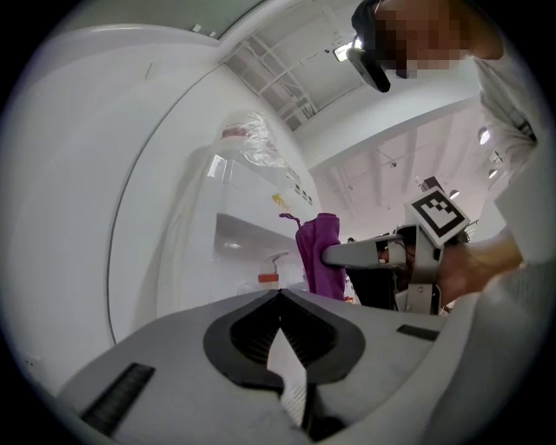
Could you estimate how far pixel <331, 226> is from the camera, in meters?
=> 0.180m
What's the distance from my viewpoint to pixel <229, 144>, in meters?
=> 0.324m
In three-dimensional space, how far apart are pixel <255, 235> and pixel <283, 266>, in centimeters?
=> 9.5cm
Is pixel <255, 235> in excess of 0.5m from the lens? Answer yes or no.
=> no
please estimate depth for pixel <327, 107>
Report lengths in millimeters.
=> 1994mm
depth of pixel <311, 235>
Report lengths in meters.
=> 0.191m
